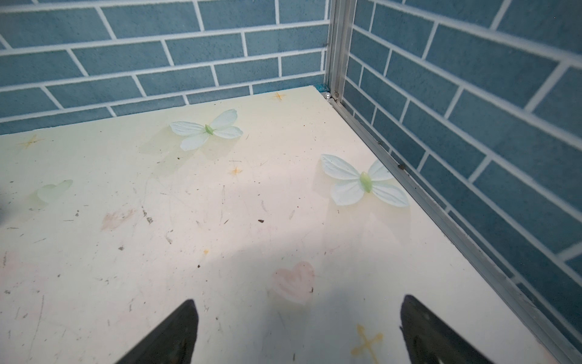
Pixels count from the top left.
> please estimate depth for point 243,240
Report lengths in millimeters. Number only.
199
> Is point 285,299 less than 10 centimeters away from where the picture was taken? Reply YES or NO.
NO
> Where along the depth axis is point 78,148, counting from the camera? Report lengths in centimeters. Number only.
29.0
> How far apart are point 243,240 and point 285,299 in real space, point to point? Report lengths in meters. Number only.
0.065
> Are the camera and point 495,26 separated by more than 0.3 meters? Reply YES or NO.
NO
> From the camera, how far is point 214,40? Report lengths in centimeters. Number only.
34.6
